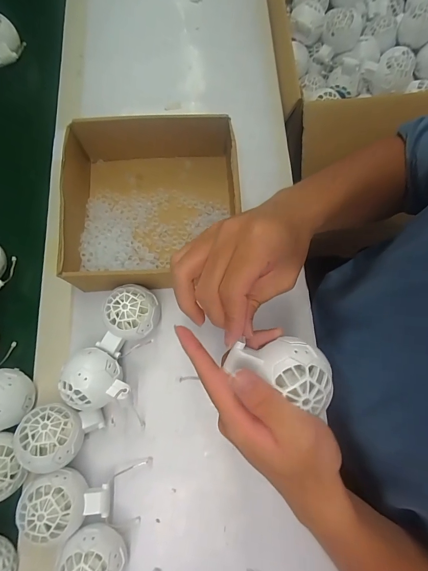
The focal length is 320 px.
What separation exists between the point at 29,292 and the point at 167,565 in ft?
1.266

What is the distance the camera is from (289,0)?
57.6cm

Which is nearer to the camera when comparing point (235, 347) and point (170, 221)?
point (235, 347)

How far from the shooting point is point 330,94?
0.536m

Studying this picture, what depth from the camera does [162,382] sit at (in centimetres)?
37.6

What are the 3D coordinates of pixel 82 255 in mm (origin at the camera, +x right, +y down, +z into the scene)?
(-164, -37, 396)

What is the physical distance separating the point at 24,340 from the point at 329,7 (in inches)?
29.79

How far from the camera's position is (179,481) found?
13.65 inches

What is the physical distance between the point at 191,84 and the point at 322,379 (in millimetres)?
479

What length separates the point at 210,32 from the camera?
1.673 feet

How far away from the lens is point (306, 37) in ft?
1.808

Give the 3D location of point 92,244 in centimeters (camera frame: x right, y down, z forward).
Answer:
(-15.3, -5.1, 39.9)

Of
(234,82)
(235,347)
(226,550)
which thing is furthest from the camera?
(234,82)

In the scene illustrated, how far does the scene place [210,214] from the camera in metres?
0.424

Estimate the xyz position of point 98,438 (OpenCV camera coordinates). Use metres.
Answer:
(-0.127, 0.169, 0.349)

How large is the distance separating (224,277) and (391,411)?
0.672 ft

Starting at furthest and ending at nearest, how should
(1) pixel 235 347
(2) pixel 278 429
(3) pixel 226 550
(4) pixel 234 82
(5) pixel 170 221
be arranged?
(4) pixel 234 82 → (5) pixel 170 221 → (3) pixel 226 550 → (1) pixel 235 347 → (2) pixel 278 429

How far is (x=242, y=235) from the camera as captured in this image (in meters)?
0.216

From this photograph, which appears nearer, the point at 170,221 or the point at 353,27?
the point at 170,221

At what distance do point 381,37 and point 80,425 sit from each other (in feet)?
2.546

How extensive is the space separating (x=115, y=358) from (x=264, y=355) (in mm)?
191

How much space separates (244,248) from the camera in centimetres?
21.6

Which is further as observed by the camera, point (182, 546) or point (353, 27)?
point (353, 27)
